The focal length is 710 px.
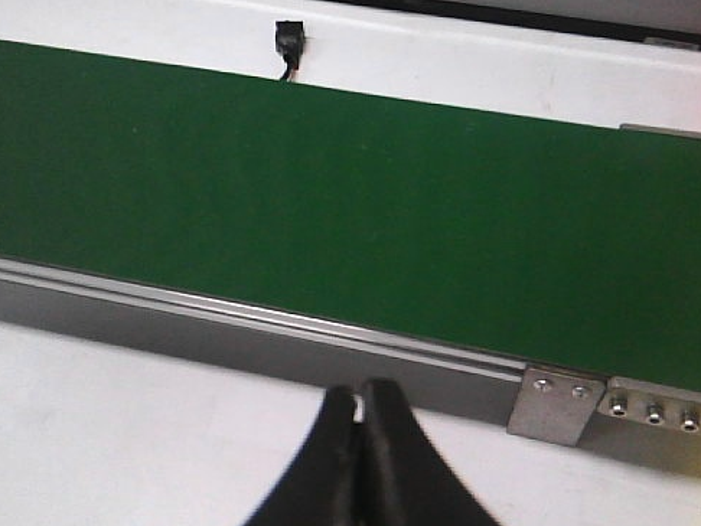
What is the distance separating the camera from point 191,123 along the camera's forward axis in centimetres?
38.8

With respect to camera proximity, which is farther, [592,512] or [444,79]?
[444,79]

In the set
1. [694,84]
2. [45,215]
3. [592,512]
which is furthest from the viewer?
[694,84]

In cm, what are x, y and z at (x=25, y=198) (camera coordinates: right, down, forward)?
(-16.4, -3.3, 36.2)

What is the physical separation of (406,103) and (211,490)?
0.738ft

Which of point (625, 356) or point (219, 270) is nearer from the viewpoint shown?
point (625, 356)

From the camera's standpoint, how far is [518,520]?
0.330 meters

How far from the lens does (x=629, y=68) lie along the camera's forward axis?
1.648 ft

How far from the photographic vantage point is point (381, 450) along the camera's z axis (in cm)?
9.0

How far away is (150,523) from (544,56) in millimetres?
399

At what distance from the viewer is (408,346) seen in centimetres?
31.1

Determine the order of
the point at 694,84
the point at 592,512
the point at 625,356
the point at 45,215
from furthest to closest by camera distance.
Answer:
the point at 694,84, the point at 45,215, the point at 592,512, the point at 625,356

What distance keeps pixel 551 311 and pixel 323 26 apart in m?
0.325

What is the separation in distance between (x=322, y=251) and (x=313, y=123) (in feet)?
0.282

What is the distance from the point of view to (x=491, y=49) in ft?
1.706

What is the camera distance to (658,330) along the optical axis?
1.004 feet

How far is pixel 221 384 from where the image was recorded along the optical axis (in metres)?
0.376

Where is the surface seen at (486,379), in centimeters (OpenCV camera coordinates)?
(6.0, 5.2, 31.6)

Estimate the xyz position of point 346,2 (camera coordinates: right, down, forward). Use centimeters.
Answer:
(-0.3, -20.7, 56.1)

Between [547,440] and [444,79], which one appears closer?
[547,440]

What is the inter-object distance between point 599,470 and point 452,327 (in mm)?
107

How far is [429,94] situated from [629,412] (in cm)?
27.4

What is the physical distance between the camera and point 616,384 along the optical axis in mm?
292
